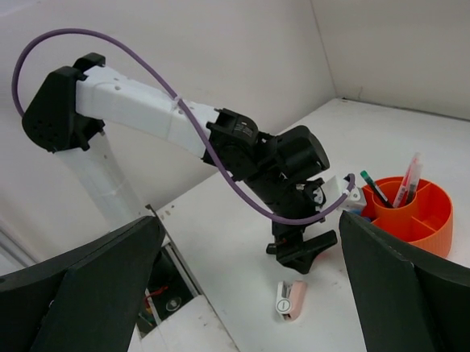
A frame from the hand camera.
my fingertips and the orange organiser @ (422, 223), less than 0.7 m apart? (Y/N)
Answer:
Y
